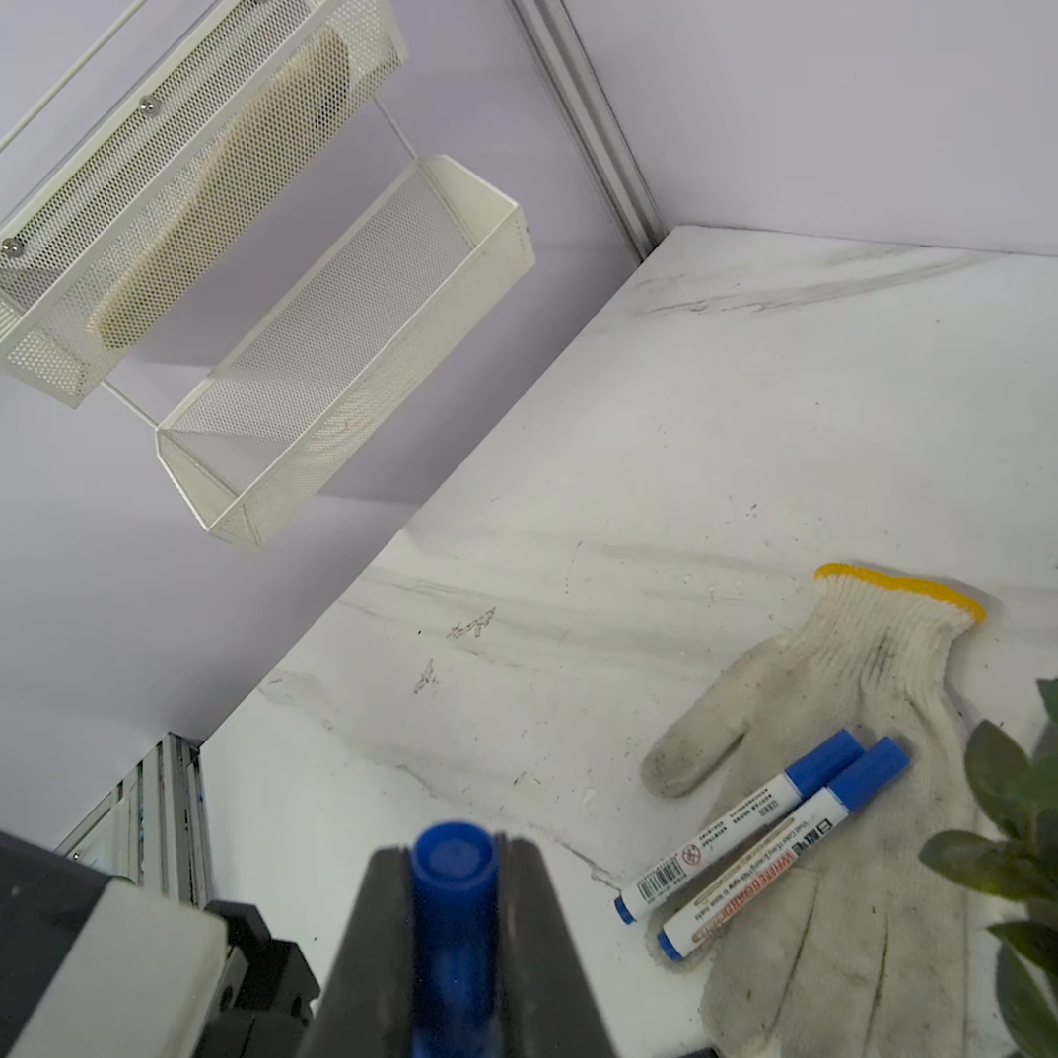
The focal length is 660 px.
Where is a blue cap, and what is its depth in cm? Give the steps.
Pixel: (858, 783)
Opposite edges: (840, 800), (899, 747)
Size in pixels = sqrt((899 - 840)^2 + (800 - 747)^2) = 79 px
Actual size ≈ 3.4 cm
Depth = focal length * actual size / size in pixels = 660 * 3.4 / 79 = 28.4 cm
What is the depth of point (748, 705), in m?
0.356
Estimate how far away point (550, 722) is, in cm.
43.5
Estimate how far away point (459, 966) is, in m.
0.079
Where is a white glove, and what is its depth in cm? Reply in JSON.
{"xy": [858, 906], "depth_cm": 28.1}
